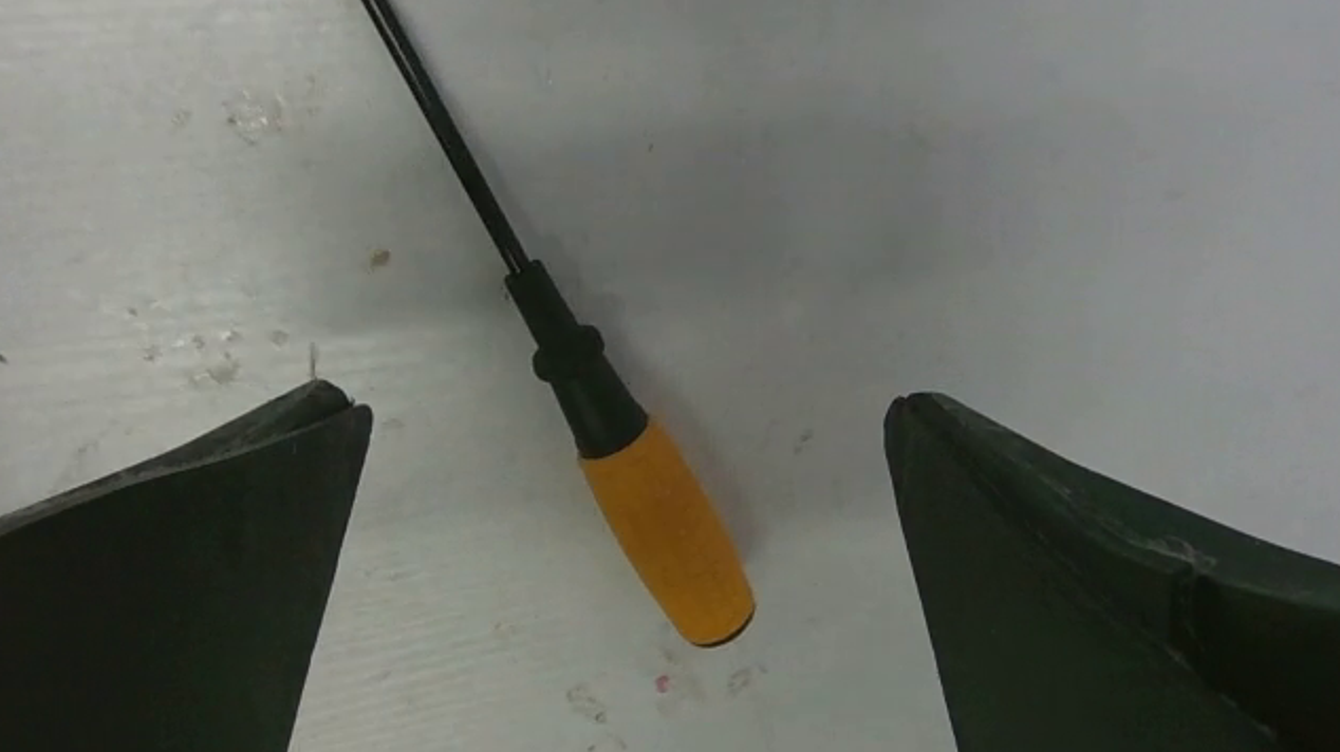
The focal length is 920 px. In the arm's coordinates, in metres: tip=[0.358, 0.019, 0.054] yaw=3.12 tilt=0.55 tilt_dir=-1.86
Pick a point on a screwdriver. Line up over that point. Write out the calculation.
Screwdriver: at (654, 503)
Spot straight below the gripper: (584, 290)
Gap right in the image ≈ 0.012 m
Gap up in the image ≈ -0.041 m
Image right, in the arm's axes = (cos(yaw), sin(yaw)) = (cos(3.12), sin(3.12)) = (-1.000, 0.022)
Image up, in the arm's axes = (-sin(yaw), cos(yaw)) = (-0.022, -1.000)
Move = gap right × image right + gap up × image up = 0.012 × (-1.000, 0.022) + (-0.041) × (-0.022, -1.000) = (-0.011, 0.041) m
Target = tip + move = (0.358, 0.019) + (-0.011, 0.041) = (0.347, 0.060) m
Distance to move = √((-0.011)² + 0.041²) = 0.042 m
Lined up already (within 0.02 m)? 0.042 ≥ 0.02, so no
